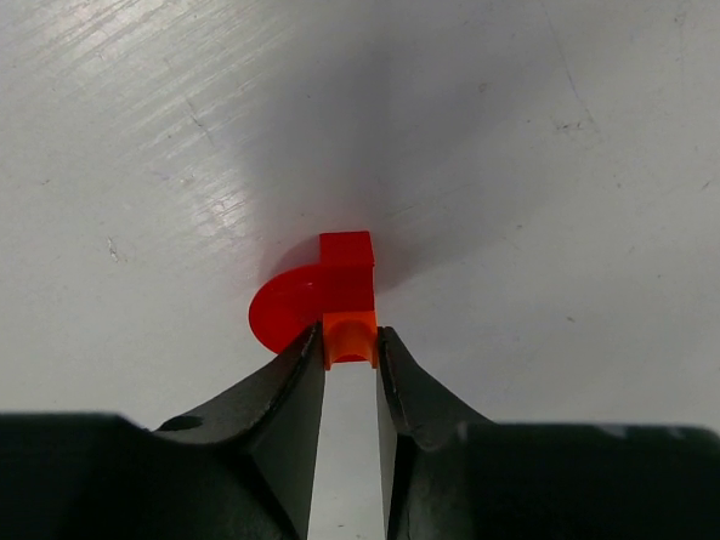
**Pixel (714, 266) or pixel (20, 86), which one's closer?**
Pixel (20, 86).

**Pixel (153, 303) or pixel (622, 83), which one's closer?**
Pixel (622, 83).

**Please tell me the depth of pixel (265, 290) as seen from the camera. [millimeters]**
154 millimeters.

**Where along the depth axis is pixel (151, 244), counting from the camera? [millimeters]**
147 millimeters.

**Along the viewing direction, how far away is pixel (330, 183)? [millimeters]**
142 millimeters.

